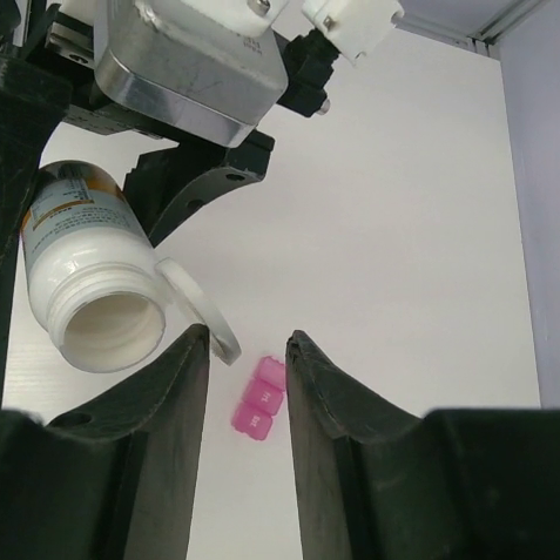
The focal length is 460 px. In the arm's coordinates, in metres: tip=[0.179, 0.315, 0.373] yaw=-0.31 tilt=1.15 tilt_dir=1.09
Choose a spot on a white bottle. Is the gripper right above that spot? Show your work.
White bottle: at (102, 290)
Going straight down, the gripper lands at: (125, 374)
Error right in the image ≈ -0.045 m
Error up in the image ≈ 0.014 m
Image right, in the arm's axes = (cos(yaw), sin(yaw)) = (cos(-0.31), sin(-0.31)) = (0.952, -0.305)
Image up, in the arm's axes = (-sin(yaw), cos(yaw)) = (0.305, 0.952)
Move = error right * image right + error up * image up = -0.045 * (0.952, -0.305) + 0.014 * (0.305, 0.952) = (-0.039, 0.027) m
New position = tip + move = (0.179, 0.315) + (-0.039, 0.027) = (0.140, 0.342) m
Distance to move = sqrt((-0.039)^2 + 0.027^2) = 0.047 m
Lined up (within 0.02 m)? 0.047 >= 0.02, so no
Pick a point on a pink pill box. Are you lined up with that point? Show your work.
Pink pill box: at (261, 404)
Going straight down, the gripper lands at: (125, 374)
Error right in the image ≈ 0.140 m
Error up in the image ≈ -0.029 m
Image right, in the arm's axes = (cos(yaw), sin(yaw)) = (cos(-0.31), sin(-0.31)) = (0.952, -0.305)
Image up, in the arm's axes = (-sin(yaw), cos(yaw)) = (0.305, 0.952)
Move = error right * image right + error up * image up = 0.140 * (0.952, -0.305) + (-0.029) * (0.305, 0.952) = (0.124, -0.070) m
New position = tip + move = (0.179, 0.315) + (0.124, -0.070) = (0.303, 0.245) m
Distance to move = sqrt(0.124^2 + (-0.070)^2) = 0.142 m
Lined up (within 0.02 m)? 0.142 >= 0.02, so no
